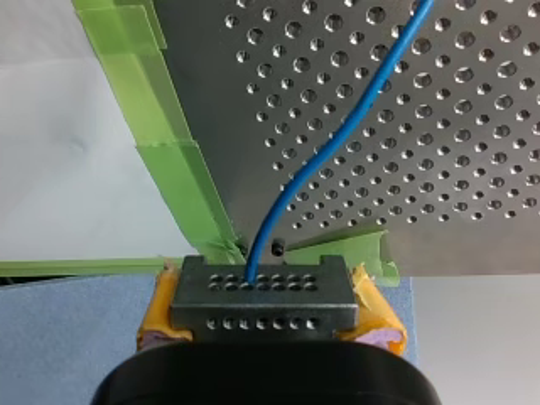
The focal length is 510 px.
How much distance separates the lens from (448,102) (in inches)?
11.07

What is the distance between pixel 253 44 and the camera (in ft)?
0.89

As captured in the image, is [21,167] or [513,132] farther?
[21,167]

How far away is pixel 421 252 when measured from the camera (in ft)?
1.24

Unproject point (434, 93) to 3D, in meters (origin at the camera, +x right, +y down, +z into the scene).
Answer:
(0.088, -0.058, 0.279)

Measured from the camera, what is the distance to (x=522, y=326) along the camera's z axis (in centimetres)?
73.0

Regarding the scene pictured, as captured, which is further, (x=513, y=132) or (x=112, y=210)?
(x=112, y=210)

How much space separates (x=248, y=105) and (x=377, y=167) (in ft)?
0.30

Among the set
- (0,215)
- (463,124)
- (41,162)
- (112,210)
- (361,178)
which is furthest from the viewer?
(0,215)

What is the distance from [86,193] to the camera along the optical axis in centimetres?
38.8

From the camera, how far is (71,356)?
20.37 inches

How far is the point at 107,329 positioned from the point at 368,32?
1.280 ft

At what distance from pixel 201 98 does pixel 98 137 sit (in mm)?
86

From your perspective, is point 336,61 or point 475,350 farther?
point 475,350

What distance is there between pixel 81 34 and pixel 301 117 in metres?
0.13

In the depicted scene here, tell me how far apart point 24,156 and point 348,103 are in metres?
0.24

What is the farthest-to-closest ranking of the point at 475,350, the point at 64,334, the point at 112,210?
the point at 475,350 → the point at 64,334 → the point at 112,210

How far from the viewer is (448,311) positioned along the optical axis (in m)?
0.75

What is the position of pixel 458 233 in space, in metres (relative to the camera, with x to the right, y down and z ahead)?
(0.131, 0.022, 0.359)

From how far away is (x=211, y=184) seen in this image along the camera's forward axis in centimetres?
35.7

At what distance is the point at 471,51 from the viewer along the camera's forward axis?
0.26 meters

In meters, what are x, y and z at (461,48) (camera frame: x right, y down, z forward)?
(0.095, -0.076, 0.258)

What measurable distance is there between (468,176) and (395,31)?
0.11 m
